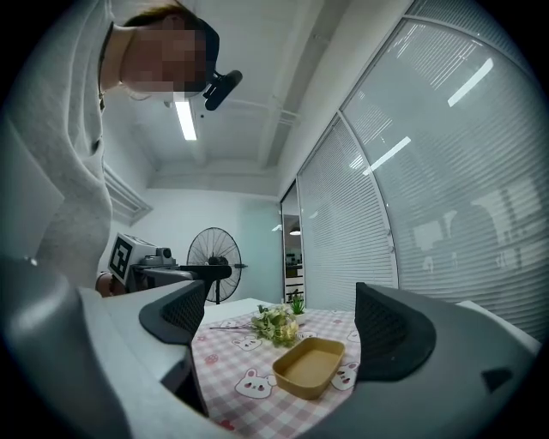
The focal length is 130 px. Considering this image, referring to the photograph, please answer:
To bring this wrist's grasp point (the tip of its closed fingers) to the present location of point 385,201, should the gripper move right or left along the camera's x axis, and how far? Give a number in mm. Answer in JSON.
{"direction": "right", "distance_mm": 652}

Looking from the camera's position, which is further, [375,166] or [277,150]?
[277,150]

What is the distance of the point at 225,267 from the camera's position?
0.229 metres

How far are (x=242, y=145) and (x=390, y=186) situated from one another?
2830mm

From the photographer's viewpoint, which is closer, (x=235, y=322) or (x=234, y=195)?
(x=235, y=322)

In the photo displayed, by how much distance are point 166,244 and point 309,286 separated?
97.01 inches

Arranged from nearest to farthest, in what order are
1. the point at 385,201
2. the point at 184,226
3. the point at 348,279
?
the point at 385,201, the point at 348,279, the point at 184,226

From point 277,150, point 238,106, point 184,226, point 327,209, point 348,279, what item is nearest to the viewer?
point 348,279

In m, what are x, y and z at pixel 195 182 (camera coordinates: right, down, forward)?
(-1.773, -0.837, 2.473)

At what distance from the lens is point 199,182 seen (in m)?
2.500

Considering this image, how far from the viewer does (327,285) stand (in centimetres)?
109.9

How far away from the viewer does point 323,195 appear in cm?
128.7

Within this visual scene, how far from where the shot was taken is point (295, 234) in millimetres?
2677

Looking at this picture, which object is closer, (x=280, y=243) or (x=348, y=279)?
(x=348, y=279)

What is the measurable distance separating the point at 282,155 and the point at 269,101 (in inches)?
46.06

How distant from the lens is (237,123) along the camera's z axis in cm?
203.3

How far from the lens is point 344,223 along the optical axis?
985mm

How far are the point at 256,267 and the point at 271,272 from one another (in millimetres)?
301

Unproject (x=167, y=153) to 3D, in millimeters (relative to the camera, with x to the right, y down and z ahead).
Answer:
(-2496, -1530, 2239)

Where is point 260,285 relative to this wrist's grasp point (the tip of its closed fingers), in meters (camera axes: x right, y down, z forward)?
(-0.288, 1.096, 2.048)

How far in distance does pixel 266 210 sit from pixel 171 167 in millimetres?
2499

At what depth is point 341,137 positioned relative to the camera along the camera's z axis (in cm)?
100.7

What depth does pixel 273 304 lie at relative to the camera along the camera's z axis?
70.6 cm

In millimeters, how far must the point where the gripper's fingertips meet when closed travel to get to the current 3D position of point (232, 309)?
719

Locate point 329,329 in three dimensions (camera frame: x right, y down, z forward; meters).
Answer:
(0.192, 0.397, 0.368)

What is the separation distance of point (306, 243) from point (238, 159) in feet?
8.525

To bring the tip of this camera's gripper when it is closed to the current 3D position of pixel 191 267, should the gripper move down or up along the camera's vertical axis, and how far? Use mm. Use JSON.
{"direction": "down", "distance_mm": 34}
